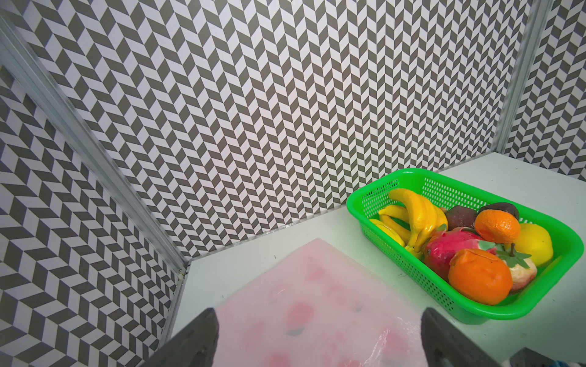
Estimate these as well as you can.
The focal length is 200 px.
(1) Left of the end effector or right of it, where's the yellow fruit at (534, 240)?
Solution: right
